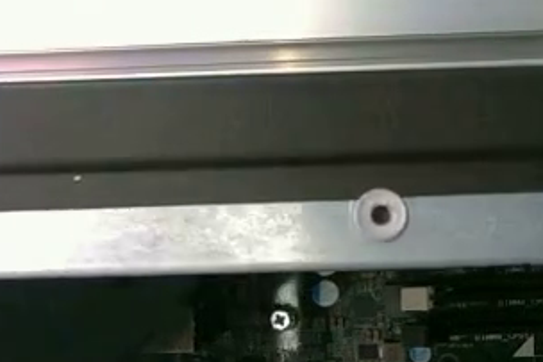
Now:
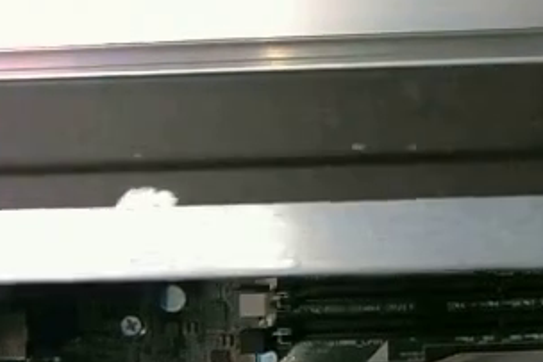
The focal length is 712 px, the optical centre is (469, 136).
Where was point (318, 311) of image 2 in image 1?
[464, 305]
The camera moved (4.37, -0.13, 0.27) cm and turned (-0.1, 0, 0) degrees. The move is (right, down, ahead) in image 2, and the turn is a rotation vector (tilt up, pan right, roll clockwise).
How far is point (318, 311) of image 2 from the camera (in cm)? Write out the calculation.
In image 1: (464, 305)
Lens distortion: small
Without the rotation = (464, 305) rotated by (0.1, 0, 0) degrees = (464, 304)
Shift in x = 464 − 318 = 146 px
Pixels from centre = 464 − 469 = -5 px
Depth = (focal length × move right − pixels from centre × move ahead) / shift = (712 × 4.37 − (-5) × 0.27) / 146 = (3111.44 − (-1.35)) / 146 = 3112.79 / 146 = 21.3 cm
